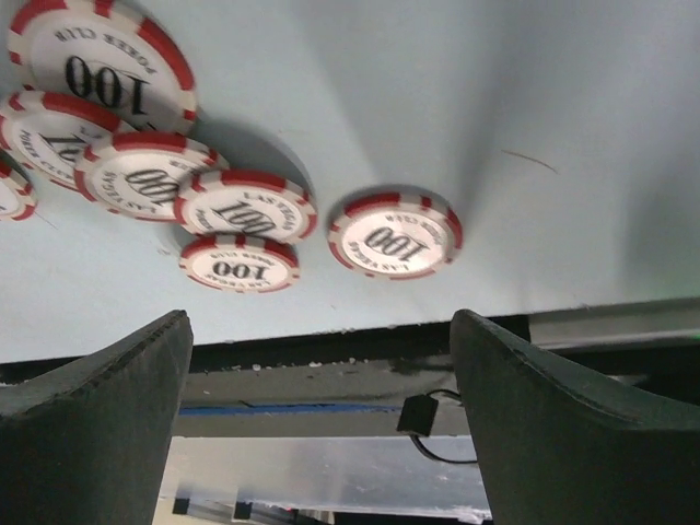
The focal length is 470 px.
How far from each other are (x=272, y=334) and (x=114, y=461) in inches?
4.60

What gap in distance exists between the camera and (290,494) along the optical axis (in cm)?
60.1

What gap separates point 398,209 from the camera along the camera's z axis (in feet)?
0.43

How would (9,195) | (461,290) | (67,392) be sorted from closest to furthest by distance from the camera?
1. (67,392)
2. (9,195)
3. (461,290)

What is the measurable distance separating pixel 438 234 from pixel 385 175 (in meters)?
0.03

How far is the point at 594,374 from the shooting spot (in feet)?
0.31

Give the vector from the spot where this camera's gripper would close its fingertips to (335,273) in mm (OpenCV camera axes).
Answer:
(5, -14, 16)

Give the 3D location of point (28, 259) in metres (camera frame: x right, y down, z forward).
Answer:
(-0.122, -0.001, 0.171)

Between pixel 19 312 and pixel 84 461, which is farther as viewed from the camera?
pixel 19 312

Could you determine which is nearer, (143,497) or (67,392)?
(67,392)

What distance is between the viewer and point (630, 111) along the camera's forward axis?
103 millimetres

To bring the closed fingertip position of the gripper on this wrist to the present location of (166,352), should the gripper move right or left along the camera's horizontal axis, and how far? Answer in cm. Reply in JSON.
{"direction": "left", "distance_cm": 4.0}

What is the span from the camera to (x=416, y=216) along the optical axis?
13.1 centimetres

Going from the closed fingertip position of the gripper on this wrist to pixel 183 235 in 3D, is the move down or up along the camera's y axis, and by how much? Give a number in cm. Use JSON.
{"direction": "up", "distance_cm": 2.7}

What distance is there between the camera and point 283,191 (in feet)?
0.39

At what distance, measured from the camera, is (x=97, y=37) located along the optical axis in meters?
0.09

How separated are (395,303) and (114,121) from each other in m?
0.11

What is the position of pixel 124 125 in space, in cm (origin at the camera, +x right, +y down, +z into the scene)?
(-5.3, -3.2, 10.6)

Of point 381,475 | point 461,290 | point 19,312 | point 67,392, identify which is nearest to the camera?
point 67,392

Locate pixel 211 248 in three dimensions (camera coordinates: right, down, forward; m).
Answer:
(-0.042, -0.004, 0.141)

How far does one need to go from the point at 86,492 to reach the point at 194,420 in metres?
0.26

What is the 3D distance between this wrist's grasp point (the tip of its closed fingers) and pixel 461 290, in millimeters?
53

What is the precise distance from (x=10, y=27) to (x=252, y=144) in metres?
0.06

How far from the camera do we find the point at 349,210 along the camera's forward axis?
0.434 ft

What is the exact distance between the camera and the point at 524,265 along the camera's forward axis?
15.3 centimetres

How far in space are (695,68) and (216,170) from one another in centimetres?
10.4

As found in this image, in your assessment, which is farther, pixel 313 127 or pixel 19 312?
pixel 19 312
